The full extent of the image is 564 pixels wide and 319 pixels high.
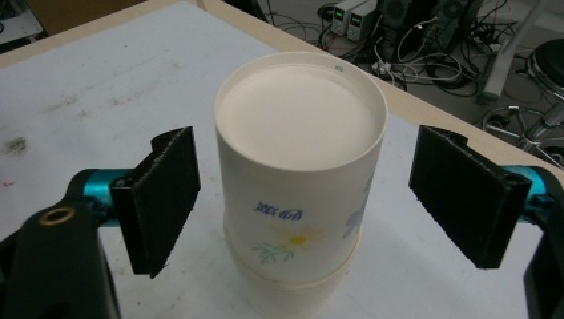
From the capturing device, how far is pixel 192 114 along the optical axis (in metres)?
0.351

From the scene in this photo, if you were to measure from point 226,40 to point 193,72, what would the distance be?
0.298 ft

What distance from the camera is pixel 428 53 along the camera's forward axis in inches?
59.25

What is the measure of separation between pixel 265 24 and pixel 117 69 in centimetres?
25.3

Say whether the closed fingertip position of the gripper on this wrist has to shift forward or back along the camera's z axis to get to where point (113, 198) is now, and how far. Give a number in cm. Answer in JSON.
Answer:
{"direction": "back", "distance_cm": 4.3}

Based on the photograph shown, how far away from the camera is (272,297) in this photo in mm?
160

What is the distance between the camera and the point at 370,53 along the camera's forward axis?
1.546 metres

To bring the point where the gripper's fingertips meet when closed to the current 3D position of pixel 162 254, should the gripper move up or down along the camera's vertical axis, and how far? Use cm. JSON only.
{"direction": "down", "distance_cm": 2.1}

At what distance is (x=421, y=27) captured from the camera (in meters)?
1.387

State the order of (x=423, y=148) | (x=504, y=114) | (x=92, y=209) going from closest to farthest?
(x=92, y=209) < (x=423, y=148) < (x=504, y=114)

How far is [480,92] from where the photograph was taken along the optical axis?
4.472ft

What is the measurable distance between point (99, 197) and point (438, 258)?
256 millimetres

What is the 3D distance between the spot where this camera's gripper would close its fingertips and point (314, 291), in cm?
7.4

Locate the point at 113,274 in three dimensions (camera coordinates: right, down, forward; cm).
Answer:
(-13.8, 9.5, 23.6)

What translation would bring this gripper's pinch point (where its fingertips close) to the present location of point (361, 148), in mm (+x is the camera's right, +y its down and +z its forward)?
(18, -10, -15)

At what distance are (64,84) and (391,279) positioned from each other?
1.505ft

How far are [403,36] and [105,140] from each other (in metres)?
1.463

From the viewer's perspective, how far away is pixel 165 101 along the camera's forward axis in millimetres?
366

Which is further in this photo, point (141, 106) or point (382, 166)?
point (141, 106)

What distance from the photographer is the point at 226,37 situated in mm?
460

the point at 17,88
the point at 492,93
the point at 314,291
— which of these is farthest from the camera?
the point at 492,93

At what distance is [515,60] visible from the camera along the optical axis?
1506 mm

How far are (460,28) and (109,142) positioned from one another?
164.5 centimetres

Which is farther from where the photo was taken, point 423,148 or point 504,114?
point 504,114

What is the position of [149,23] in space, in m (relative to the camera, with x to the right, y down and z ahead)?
(-0.225, -0.232, 0.489)

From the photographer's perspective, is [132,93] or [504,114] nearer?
[132,93]

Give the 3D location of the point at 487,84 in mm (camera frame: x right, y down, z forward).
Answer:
(932, -338, 1301)
